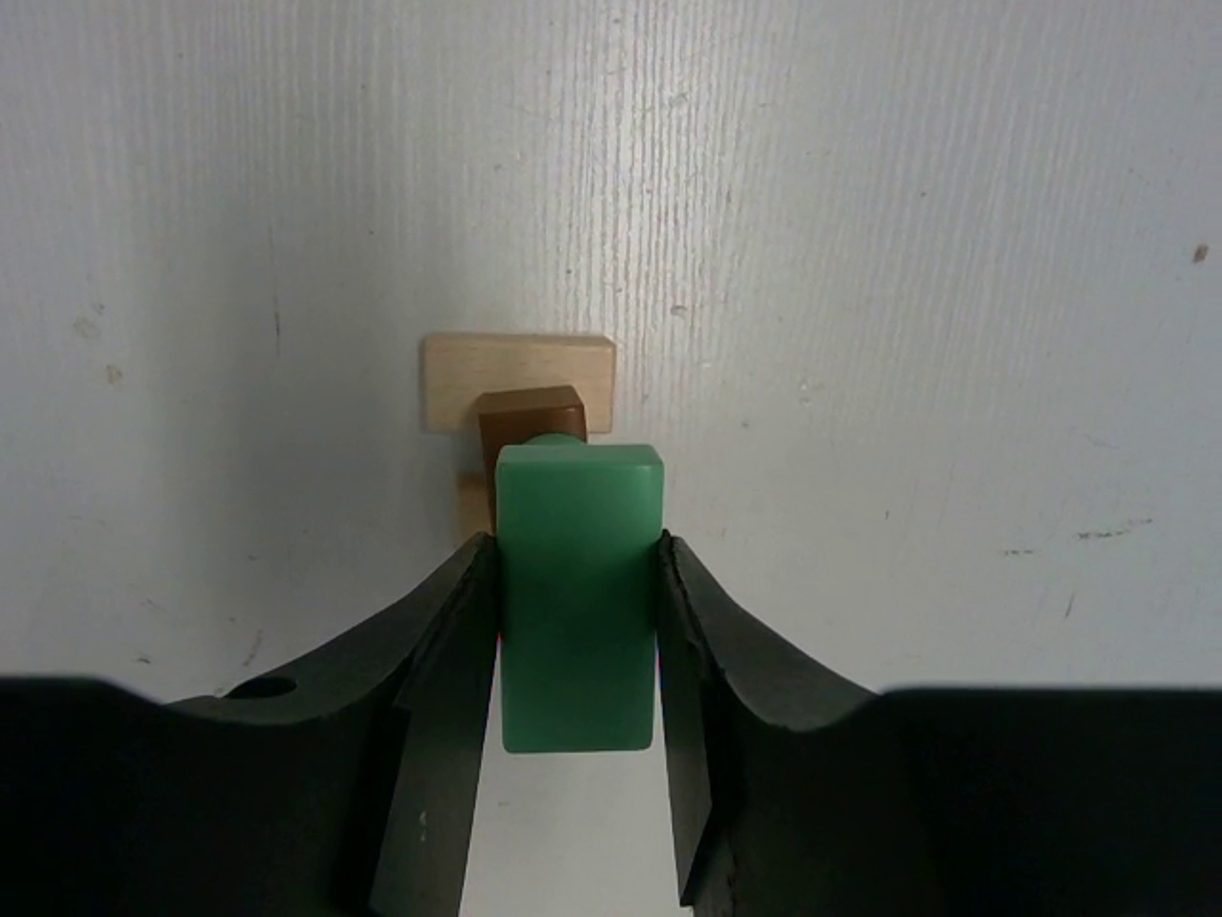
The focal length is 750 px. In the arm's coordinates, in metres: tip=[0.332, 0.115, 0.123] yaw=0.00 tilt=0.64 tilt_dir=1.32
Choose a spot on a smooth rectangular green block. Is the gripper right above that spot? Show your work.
Smooth rectangular green block: pixel (577, 593)
Going straight down, the gripper lands at: (579, 553)
Gap right in the image ≈ -0.002 m
Gap up in the image ≈ -0.003 m
Image right, in the arm's axes = (cos(yaw), sin(yaw)) = (cos(0.00), sin(0.00)) = (1.000, 0.000)
Image up, in the arm's axes = (-sin(yaw), cos(yaw)) = (0.000, 1.000)
Move = gap right × image right + gap up × image up = -0.002 × (1.000, 0.000) + (-0.003) × (0.000, 1.000) = (-0.002, -0.003) m
Goal = tip + move = (0.332, 0.115) + (-0.002, -0.003) = (0.330, 0.112) m
Length of the move = √((-0.002)² + (-0.003)²) = 0.004 m
Lined up (within 0.02 m)? 0.004 < 0.02, so yes
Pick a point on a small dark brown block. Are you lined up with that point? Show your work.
Small dark brown block: pixel (531, 413)
Going straight down, the gripper lands at: (579, 553)
Gap right in the image ≈ -0.004 m
Gap up in the image ≈ 0.015 m
Image right, in the arm's axes = (cos(yaw), sin(yaw)) = (cos(0.00), sin(0.00)) = (1.000, 0.000)
Image up, in the arm's axes = (-sin(yaw), cos(yaw)) = (0.000, 1.000)
Move = gap right × image right + gap up × image up = -0.004 × (1.000, 0.000) + 0.015 × (0.000, 1.000) = (-0.004, 0.015) m
Goal = tip + move = (0.332, 0.115) + (-0.004, 0.015) = (0.328, 0.130) m
Length of the move = √((-0.004)² + 0.015²) = 0.016 m
Lined up (within 0.02 m)? 0.016 < 0.02, so yes
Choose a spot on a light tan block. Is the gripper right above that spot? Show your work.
Light tan block: pixel (518, 375)
Going straight down, the gripper lands at: (579, 553)
Gap right in the image ≈ -0.006 m
Gap up in the image ≈ 0.021 m
Image right, in the arm's axes = (cos(yaw), sin(yaw)) = (cos(0.00), sin(0.00)) = (1.000, 0.000)
Image up, in the arm's axes = (-sin(yaw), cos(yaw)) = (0.000, 1.000)
Move = gap right × image right + gap up × image up = -0.006 × (1.000, 0.000) + 0.021 × (0.000, 1.000) = (-0.006, 0.021) m
Goal = tip + move = (0.332, 0.115) + (-0.006, 0.021) = (0.326, 0.136) m
Length of the move = √((-0.006)² + 0.021²) = 0.022 m
Lined up (within 0.02 m)? 0.022 ≥ 0.02, so no
